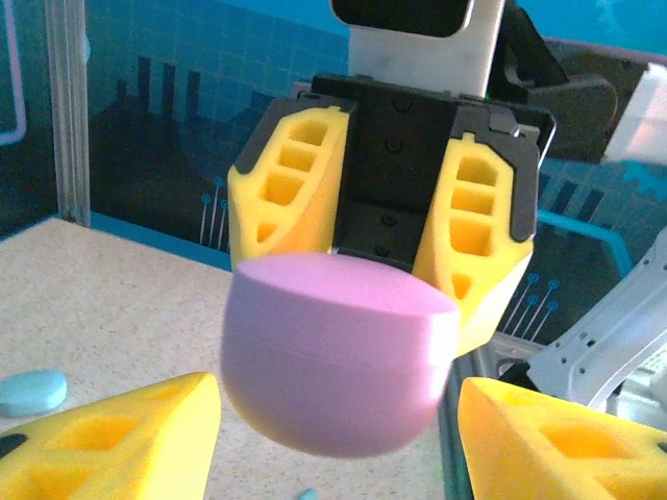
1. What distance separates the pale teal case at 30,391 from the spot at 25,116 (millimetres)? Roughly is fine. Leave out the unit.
454
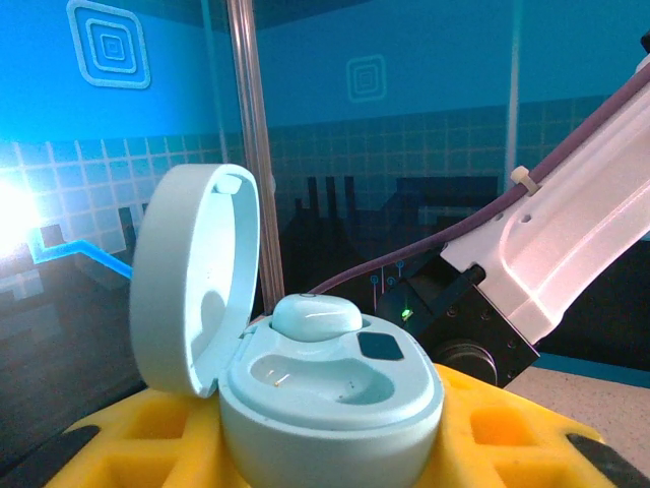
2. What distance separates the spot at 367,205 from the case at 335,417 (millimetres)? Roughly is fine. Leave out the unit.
726
